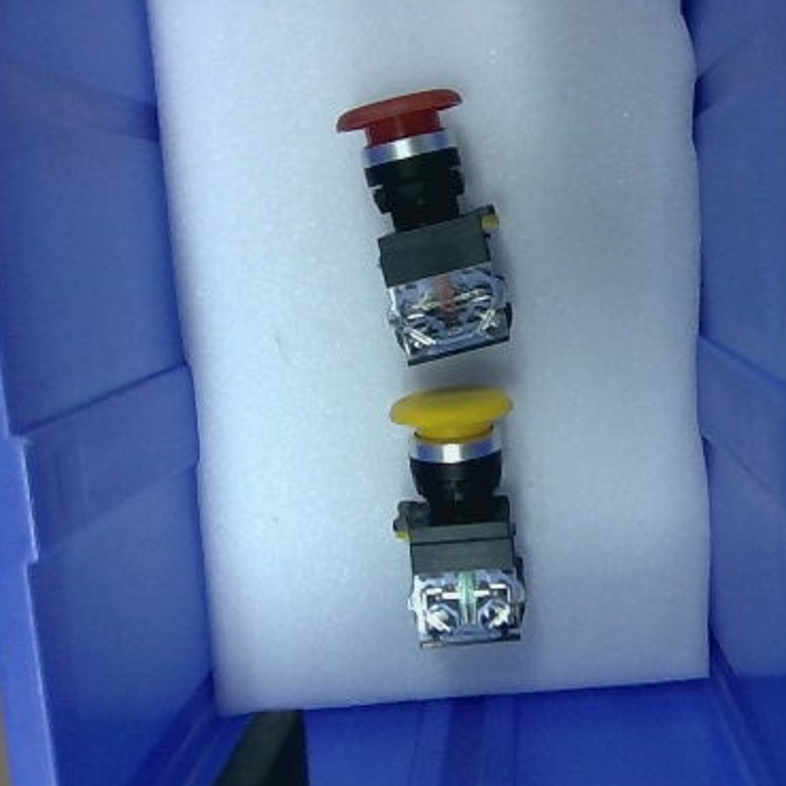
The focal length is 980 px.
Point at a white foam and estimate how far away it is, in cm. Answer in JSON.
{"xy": [549, 22], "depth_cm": 31.4}
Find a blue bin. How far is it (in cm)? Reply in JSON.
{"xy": [719, 776], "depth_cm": 29.9}
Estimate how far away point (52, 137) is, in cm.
24.9
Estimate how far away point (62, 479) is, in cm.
24.1
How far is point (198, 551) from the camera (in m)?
0.331
